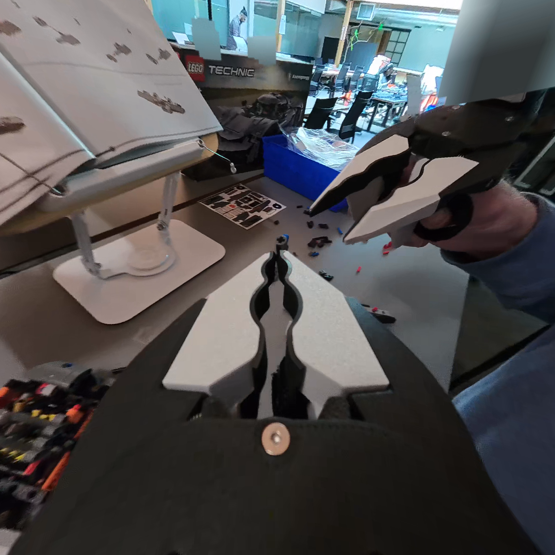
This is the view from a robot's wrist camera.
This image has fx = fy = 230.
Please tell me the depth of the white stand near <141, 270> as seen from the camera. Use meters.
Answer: around 0.374 m
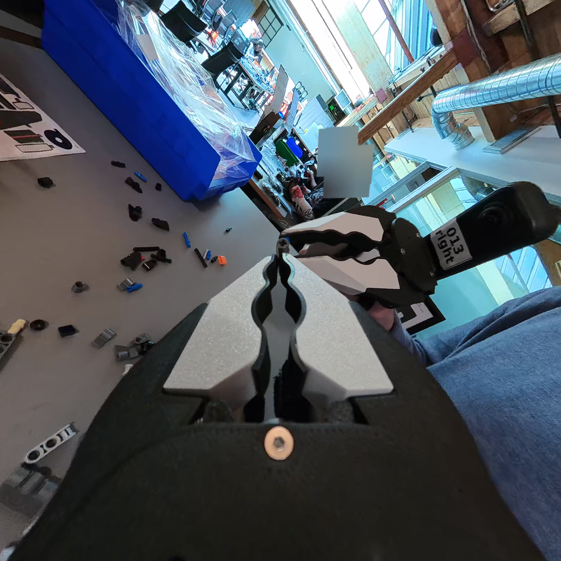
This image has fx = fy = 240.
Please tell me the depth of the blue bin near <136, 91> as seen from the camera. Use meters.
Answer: around 0.312 m
